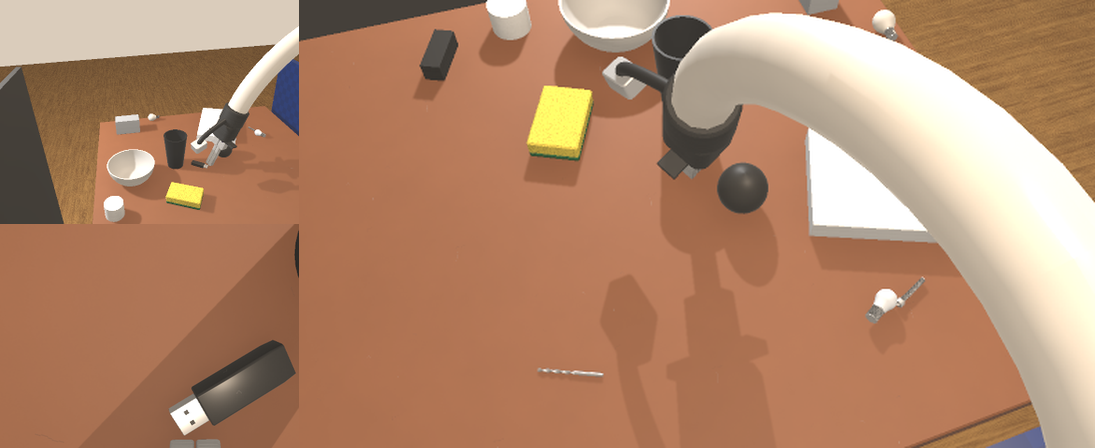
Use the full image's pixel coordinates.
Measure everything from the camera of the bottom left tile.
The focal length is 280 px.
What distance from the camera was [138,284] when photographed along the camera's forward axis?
0.11m

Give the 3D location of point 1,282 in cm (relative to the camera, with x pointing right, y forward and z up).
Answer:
(-4.8, 10.3, 1.8)

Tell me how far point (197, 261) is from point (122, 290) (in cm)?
3.0

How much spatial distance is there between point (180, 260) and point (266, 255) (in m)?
0.04

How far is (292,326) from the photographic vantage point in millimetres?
114

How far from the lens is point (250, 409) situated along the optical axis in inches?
4.73

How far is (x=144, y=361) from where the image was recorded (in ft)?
0.37

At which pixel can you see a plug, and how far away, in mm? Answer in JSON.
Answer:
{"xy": [234, 387], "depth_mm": 106}

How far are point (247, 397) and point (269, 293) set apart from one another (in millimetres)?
44

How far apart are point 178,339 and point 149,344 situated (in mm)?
12

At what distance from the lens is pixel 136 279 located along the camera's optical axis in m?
0.10

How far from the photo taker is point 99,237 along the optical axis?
4.00 inches

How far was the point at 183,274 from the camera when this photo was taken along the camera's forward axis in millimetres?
106

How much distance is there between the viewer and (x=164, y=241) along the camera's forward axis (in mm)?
103

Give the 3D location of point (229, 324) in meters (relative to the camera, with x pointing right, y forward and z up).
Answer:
(0.033, 0.112, 0.005)
